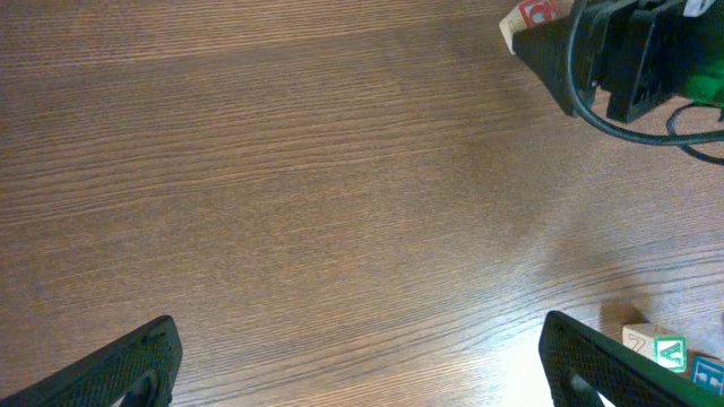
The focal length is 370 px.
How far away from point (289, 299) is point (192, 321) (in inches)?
2.95

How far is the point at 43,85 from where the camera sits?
0.271 m

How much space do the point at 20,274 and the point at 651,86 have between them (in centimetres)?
44.5

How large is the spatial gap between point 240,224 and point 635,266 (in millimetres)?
346

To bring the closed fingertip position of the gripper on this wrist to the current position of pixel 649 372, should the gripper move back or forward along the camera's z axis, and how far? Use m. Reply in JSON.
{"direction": "back", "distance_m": 0.029}

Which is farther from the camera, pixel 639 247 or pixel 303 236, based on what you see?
pixel 639 247

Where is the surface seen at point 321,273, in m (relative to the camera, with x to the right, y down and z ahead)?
(-0.033, 0.055, 0.294)

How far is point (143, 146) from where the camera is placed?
278mm

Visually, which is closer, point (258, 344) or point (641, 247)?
point (258, 344)

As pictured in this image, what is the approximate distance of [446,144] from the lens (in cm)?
30.7

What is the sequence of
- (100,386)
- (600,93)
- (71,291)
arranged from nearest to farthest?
(100,386), (71,291), (600,93)

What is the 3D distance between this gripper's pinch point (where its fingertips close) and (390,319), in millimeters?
215

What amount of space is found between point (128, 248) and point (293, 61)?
0.631 feet

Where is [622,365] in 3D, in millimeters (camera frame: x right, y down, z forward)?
(49, 30, 68)

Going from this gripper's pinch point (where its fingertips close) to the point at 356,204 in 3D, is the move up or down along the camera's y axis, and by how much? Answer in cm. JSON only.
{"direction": "up", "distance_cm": 3.4}

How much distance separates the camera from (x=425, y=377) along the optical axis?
304 millimetres

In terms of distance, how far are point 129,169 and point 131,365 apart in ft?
0.812

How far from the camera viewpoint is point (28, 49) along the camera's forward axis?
0.270 metres

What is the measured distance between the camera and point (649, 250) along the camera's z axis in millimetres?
330

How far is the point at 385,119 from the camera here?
0.986 ft

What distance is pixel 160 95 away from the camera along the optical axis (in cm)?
28.0

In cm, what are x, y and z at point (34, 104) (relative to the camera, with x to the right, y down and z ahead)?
(-24.4, -7.4, 27.0)

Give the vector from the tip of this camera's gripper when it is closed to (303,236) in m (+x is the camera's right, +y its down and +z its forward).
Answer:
(-0.046, -0.008, 0.197)

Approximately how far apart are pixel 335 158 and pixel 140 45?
172 mm

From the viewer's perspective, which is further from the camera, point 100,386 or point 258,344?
point 258,344

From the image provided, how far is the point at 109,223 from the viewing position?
0.903ft

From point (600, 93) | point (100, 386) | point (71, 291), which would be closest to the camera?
point (100, 386)
